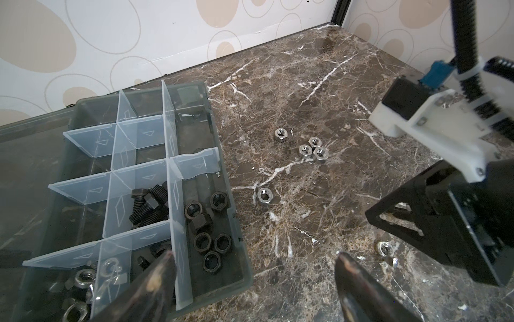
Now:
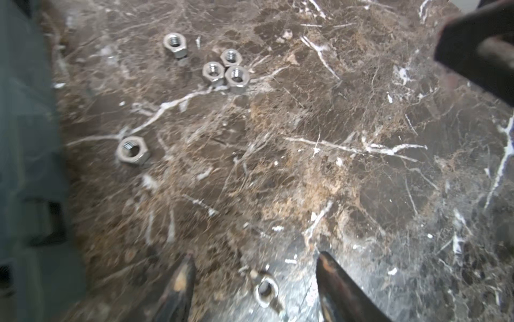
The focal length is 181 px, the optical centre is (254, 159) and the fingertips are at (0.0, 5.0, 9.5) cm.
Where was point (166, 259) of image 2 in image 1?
[289, 268]
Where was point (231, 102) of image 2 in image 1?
[316, 168]
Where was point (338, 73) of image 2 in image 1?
[387, 151]
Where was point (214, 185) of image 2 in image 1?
[313, 222]
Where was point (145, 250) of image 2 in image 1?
[275, 260]
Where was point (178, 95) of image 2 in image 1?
[284, 164]
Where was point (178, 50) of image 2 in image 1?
[283, 138]
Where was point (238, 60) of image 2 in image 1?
[319, 143]
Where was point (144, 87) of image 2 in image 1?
[264, 158]
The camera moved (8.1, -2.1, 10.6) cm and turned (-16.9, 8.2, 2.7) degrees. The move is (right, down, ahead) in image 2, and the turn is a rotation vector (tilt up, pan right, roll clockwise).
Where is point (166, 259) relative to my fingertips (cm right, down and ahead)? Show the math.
In image 1: (289, 268)
Lens distortion: small
With the camera's turn undone = (289, 268) rotated by (16.9, -8.2, -2.7) degrees = (263, 203)
Shift in x = 263 - 166 = 97 px
Pixels from centre = 263 - 254 = 9 px
Depth = (focal length * move right - pixels from centre * move ahead) / shift = (181 * 8.1 - 9 * 10.6) / 97 = (1466.1 - 95.4) / 97 = 1370.7 / 97 = 14.1 cm
Right of the camera ~ -6.9 cm
Down from the camera ~ 7.3 cm
From the fingertips = (right, down, depth) - fingertips = (-6.9, 7.3, 14.1) - (0.0, 5.0, 9.5) = (-6.9, 2.3, 4.6) cm
Between the fingers? no
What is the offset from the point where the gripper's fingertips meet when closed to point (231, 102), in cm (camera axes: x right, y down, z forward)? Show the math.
In image 1: (316, 168)
Lens distortion: small
With the camera's turn undone = (316, 168) rotated by (16.9, -8.2, -2.7) degrees = (289, 112)
Shift in x = 289 - 231 = 58 px
Pixels from centre = 289 - 254 = 35 px
Depth = (focal length * move right - pixels from centre * move ahead) / shift = (181 * 8.1 - 35 * 10.6) / 58 = (1466.1 - 371) / 58 = 1095.1 / 58 = 18.9 cm
Right of the camera ~ -2.5 cm
Down from the camera ~ -5.7 cm
From the fingertips = (right, down, depth) - fingertips = (-2.5, -5.7, 18.9) - (0.0, 5.0, 9.5) = (-2.5, -10.7, 9.4) cm
Between the fingers? no
